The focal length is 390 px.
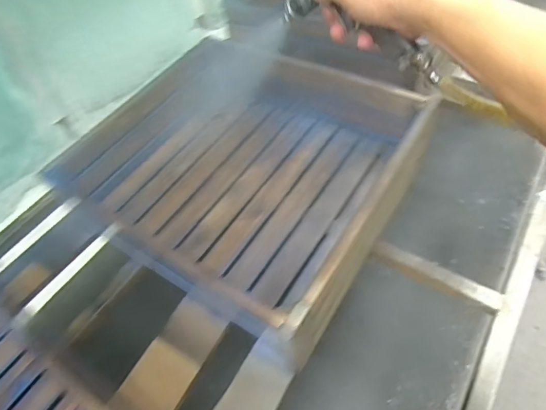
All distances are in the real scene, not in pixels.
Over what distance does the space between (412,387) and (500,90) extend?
775 millimetres

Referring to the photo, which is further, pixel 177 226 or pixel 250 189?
pixel 250 189

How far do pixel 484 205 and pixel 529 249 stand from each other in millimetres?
451

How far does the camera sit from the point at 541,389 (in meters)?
1.235

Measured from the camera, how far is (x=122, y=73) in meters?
2.180

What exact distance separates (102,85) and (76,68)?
0.554ft

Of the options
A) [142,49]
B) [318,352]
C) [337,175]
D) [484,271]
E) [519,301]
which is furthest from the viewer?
[142,49]

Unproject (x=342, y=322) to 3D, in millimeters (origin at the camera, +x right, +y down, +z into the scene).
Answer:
(165, 282, 932)

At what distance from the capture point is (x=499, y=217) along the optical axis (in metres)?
1.122

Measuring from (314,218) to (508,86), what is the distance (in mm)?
490

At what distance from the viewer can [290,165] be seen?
84.2cm

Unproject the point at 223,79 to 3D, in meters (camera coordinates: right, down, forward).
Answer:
(-0.116, -0.293, 0.912)

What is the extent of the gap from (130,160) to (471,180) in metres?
0.940

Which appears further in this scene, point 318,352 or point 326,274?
point 318,352

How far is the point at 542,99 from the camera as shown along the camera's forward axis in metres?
0.278

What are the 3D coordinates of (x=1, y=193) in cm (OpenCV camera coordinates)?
(-121.4, -4.9, 175.4)

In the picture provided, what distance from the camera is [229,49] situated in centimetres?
90.5

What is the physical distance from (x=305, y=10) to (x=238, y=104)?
0.515m

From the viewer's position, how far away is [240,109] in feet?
3.080

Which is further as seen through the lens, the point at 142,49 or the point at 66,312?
the point at 142,49

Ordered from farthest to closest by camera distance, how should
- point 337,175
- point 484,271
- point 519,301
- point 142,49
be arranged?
point 142,49, point 484,271, point 337,175, point 519,301

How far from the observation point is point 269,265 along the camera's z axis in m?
0.693

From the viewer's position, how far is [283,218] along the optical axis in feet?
2.525
